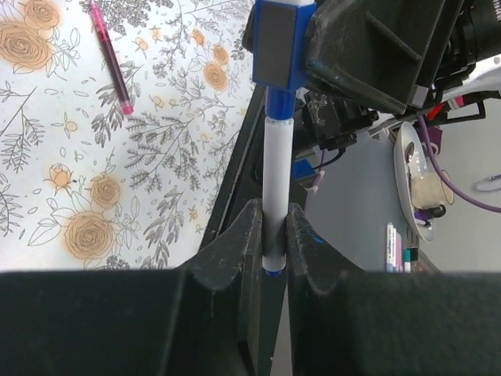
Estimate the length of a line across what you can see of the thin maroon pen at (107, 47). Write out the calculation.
Actual size ~ 12.4 cm
Edge pixels: (92, 1), (129, 115)
Size in the image = sqrt((129 - 92)**2 + (115 - 1)**2) = 120 px
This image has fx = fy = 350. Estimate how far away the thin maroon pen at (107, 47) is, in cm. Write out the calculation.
Depth = focal length * actual size / size in the image = 350 * 12.4 / 120 = 36.2 cm
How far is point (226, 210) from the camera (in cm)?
42.0
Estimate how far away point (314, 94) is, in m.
0.446
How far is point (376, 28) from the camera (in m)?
0.119
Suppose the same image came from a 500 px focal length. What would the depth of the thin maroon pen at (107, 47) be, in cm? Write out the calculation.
Depth = focal length * actual size / size in the image = 500 * 12.4 / 120 = 51.7 cm
